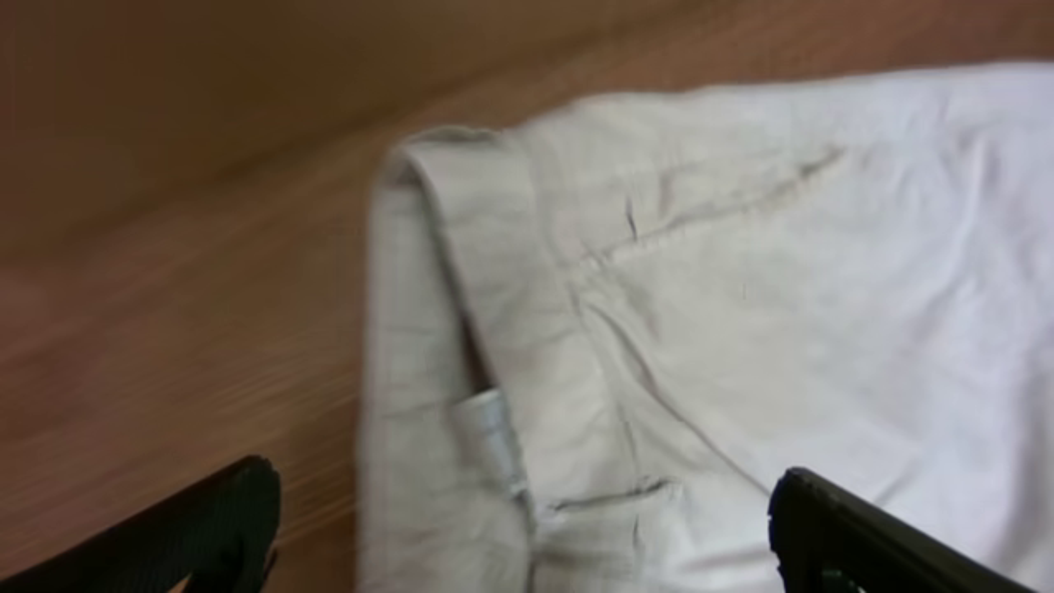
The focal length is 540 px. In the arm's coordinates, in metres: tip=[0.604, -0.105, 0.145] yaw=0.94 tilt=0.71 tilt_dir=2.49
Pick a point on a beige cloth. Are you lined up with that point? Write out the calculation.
Beige cloth: at (745, 257)
Spot straight below the gripper: (519, 456)
Offset right in the image ≈ 0.108 m
Offset up in the image ≈ 0.093 m
Image right, in the arm's axes = (cos(yaw), sin(yaw)) = (cos(0.94), sin(0.94)) = (0.590, 0.808)
Image up, in the arm's axes = (-sin(yaw), cos(yaw)) = (-0.808, 0.590)
Move = offset right · image right + offset up · image up = 0.108 · (0.590, 0.808) + 0.093 · (-0.808, 0.590) = (-0.011, 0.142) m
New position = tip + move = (0.604, -0.105) + (-0.011, 0.142) = (0.593, 0.037) m
Distance to move = √((-0.011)² + 0.142²) = 0.142 m
Lined up (within 0.02 m)? 0.142 ≥ 0.02, so no
